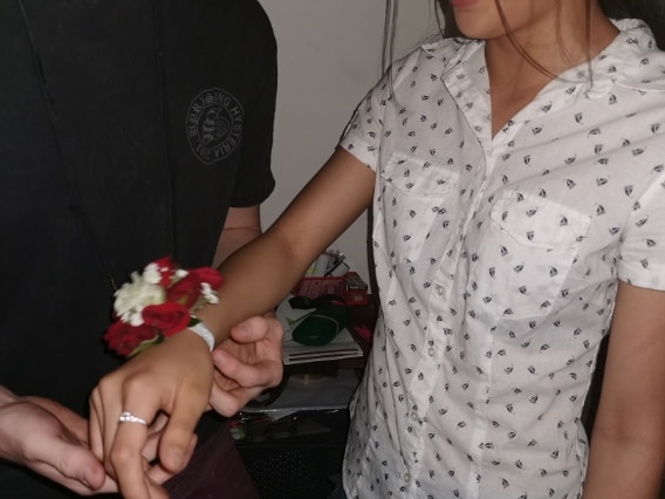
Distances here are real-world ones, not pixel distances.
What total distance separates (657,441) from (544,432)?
16 cm

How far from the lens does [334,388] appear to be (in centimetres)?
167

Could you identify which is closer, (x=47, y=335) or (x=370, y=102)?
(x=47, y=335)

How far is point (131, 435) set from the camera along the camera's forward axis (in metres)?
0.64

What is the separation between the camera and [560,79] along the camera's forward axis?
91 centimetres

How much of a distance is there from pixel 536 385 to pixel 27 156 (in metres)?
0.80

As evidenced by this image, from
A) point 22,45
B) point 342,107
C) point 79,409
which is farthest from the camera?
point 342,107

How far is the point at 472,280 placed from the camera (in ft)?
3.02

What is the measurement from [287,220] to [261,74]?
0.27 m

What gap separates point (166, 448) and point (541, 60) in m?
0.77

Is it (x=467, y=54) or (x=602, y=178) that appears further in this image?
(x=467, y=54)

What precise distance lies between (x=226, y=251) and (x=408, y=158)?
0.40m

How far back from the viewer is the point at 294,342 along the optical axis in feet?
5.50

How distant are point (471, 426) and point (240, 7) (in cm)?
80

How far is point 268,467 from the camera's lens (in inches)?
61.7

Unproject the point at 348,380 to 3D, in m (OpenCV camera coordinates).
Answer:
(0.04, 0.37, 1.72)

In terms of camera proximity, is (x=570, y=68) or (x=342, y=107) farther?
(x=342, y=107)

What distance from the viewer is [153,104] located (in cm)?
96

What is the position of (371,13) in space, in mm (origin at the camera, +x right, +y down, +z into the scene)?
(109, -657, 1698)

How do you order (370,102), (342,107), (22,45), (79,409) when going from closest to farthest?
1. (22,45)
2. (79,409)
3. (370,102)
4. (342,107)

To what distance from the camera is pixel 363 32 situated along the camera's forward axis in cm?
172

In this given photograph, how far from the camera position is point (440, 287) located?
3.18 feet

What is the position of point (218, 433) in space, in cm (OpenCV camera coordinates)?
(-20, 33, 109)
